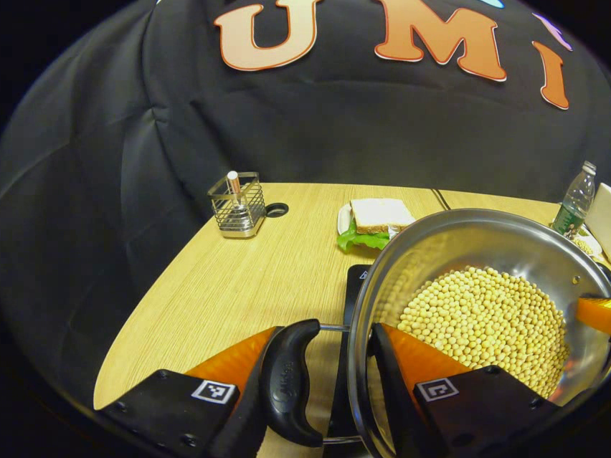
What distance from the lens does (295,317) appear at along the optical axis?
0.810 ft

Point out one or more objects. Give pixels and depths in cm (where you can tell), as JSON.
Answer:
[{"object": "plate", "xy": [344, 220], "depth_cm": 39.2}, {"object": "black induction cooktop", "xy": [358, 281]}, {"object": "steel pot", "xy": [480, 223], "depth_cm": 17.4}, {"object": "wire holder", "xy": [236, 206]}, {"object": "wooden table", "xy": [236, 287], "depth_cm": 28.9}]

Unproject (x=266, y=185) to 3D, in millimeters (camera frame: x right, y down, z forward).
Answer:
(-102, -128, 570)

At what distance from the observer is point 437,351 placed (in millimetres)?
88

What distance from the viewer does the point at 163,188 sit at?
1.717ft

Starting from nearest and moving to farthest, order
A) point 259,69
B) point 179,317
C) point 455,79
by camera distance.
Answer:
point 179,317
point 455,79
point 259,69

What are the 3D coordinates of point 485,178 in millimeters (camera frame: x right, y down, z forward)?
(482, -153, 451)

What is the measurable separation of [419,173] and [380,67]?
1.067 ft

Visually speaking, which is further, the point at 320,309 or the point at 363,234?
the point at 363,234

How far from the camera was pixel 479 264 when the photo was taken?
19.4 cm

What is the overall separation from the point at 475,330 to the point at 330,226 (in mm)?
302

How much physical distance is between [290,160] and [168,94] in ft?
1.438

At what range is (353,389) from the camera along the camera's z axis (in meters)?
0.078

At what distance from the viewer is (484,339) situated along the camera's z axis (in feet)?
0.420

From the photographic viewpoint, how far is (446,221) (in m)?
0.172

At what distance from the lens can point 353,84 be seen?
0.401 meters

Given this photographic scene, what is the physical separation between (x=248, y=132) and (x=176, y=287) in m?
0.478

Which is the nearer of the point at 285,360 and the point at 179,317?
the point at 285,360
